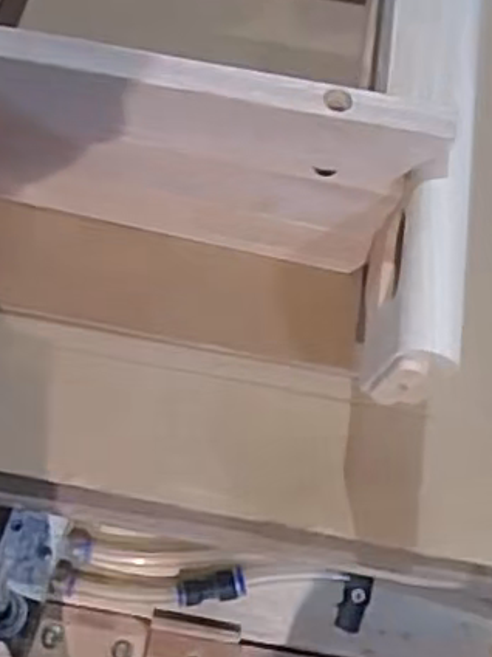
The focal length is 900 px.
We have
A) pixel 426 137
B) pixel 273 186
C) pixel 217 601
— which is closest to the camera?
pixel 426 137

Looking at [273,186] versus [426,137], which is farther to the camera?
[273,186]

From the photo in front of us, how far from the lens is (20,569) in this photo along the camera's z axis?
0.52 m

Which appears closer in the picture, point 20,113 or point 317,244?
point 20,113

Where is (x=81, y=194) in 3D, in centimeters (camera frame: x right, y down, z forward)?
(-9.7, -7.9, 52.2)

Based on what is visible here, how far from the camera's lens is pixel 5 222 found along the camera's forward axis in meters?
0.54

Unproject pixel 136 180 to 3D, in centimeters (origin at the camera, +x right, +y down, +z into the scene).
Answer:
(-6.1, -8.4, 50.1)

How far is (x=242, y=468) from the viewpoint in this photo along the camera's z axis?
49.3cm

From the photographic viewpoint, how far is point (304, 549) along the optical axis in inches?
19.22

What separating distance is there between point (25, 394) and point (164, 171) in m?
0.14

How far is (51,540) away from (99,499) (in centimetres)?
6.9

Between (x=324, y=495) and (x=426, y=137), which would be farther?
(x=324, y=495)

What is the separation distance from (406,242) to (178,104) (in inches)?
5.28

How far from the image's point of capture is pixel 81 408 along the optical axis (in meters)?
0.49

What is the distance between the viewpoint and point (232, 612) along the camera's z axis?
0.54 meters

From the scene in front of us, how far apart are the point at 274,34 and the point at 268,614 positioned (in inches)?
15.22

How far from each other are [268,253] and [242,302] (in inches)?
1.40

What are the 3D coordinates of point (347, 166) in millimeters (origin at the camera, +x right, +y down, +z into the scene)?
(52, -84, 466)

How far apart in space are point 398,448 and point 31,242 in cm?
24.7

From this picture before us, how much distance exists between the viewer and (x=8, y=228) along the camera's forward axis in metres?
0.54

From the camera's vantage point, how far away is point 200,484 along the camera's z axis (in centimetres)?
48.6

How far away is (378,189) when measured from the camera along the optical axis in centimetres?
47.6

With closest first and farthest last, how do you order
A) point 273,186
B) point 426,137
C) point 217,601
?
point 426,137
point 273,186
point 217,601
